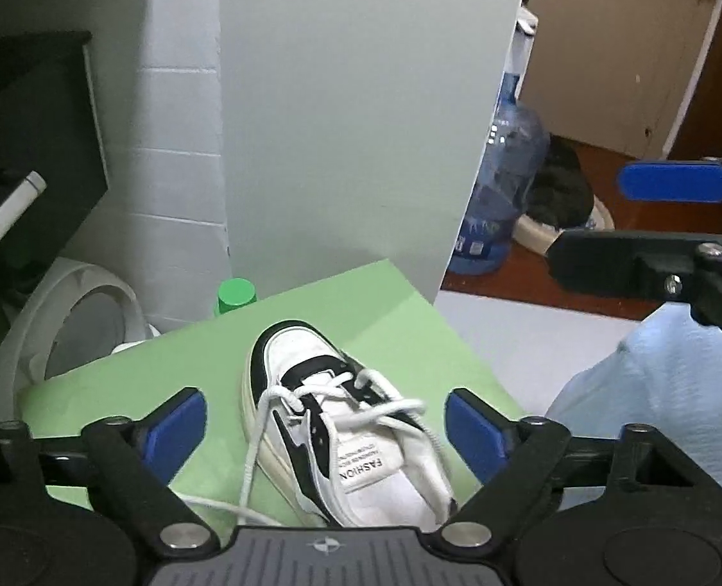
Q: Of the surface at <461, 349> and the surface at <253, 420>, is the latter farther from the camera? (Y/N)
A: N.
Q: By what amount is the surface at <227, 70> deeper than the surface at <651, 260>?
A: About 31.2 cm.
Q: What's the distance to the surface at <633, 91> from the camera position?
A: About 157.0 cm.
